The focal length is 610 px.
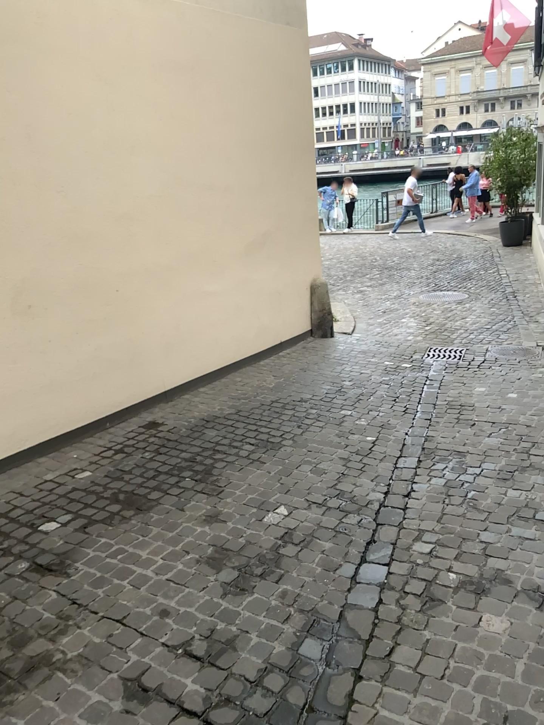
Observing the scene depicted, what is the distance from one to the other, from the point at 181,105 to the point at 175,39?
0.48 metres

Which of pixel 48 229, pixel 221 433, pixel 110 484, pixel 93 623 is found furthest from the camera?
pixel 221 433

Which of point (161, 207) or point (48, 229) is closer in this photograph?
point (48, 229)

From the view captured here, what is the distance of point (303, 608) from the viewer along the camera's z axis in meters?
2.44

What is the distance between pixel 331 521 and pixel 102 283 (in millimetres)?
2436

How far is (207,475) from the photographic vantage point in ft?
12.1

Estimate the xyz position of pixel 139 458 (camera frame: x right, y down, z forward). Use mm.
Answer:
(-857, 677, 3947)

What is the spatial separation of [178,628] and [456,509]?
61.2 inches

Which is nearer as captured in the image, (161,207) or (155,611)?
(155,611)

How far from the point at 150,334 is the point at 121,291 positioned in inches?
18.0

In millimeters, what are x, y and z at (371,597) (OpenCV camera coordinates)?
(411, 995, 2488)

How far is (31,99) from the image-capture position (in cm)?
375

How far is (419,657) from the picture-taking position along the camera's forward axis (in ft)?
7.02

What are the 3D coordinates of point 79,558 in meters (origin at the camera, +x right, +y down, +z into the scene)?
(-0.89, 0.95, 2.84)

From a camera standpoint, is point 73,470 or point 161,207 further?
point 161,207

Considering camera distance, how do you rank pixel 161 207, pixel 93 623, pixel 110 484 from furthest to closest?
pixel 161 207 → pixel 110 484 → pixel 93 623

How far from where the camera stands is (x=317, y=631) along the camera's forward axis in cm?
230

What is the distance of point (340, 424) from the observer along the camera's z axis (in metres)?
4.41

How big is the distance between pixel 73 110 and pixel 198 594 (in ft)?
10.4

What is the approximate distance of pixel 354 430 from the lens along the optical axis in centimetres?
430

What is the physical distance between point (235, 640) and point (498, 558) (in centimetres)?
123

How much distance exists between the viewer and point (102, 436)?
4.34m

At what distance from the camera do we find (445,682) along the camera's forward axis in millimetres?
2020
